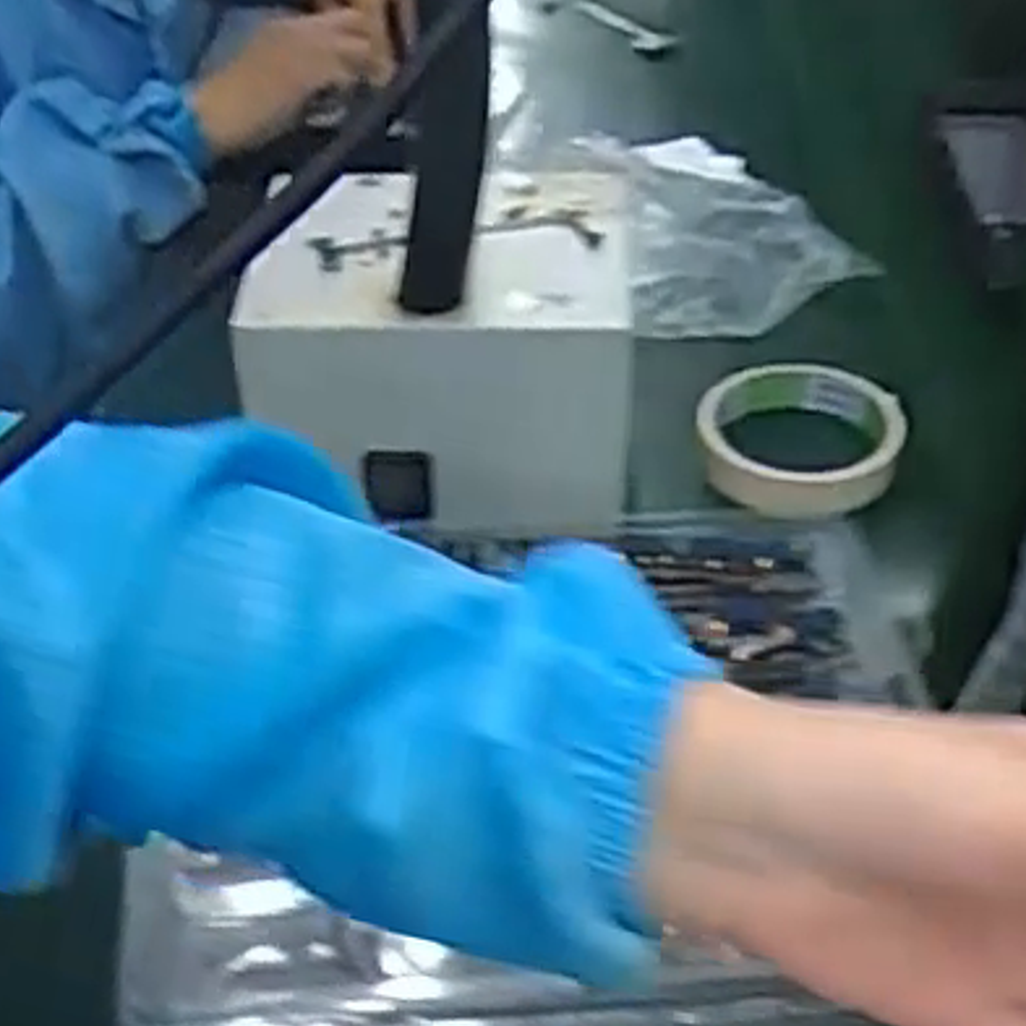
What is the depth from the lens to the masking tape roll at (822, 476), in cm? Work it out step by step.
Edges: (696, 438), (907, 438)
Physical span parallel to the image plane ≈ 9.7 cm
Span in pixels = 907 - 696 = 211 px
Focal length ≈ 1510 px
Depth = focal length * physical span / span in pixels = 1510 * 9.7 / 211 = 69.4 cm
